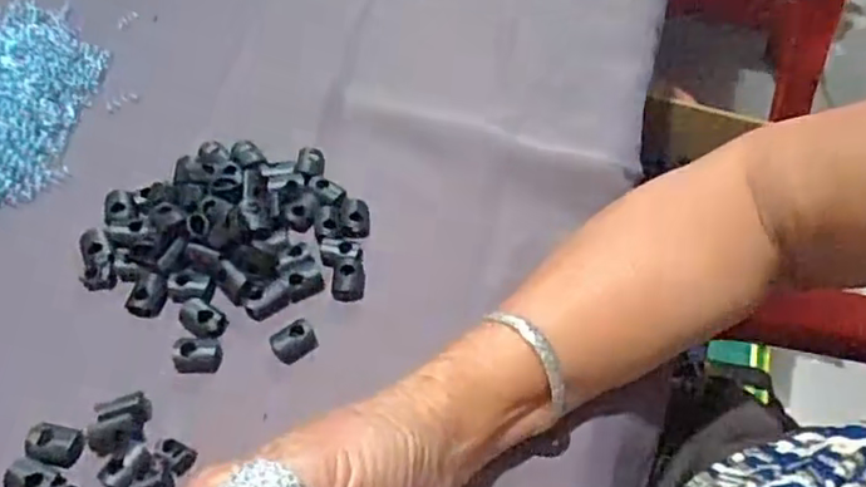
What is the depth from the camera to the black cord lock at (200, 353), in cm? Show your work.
Opposite edges: (172, 355), (222, 355)
Actual size across the line of sight ~ 2.4 cm
Size in the image = 222 - 172 = 50 px
Focal length ~ 760 px
Distance from the camera = focal length * actual size / size in the image = 760 * 2.4 / 50 = 36.5 cm
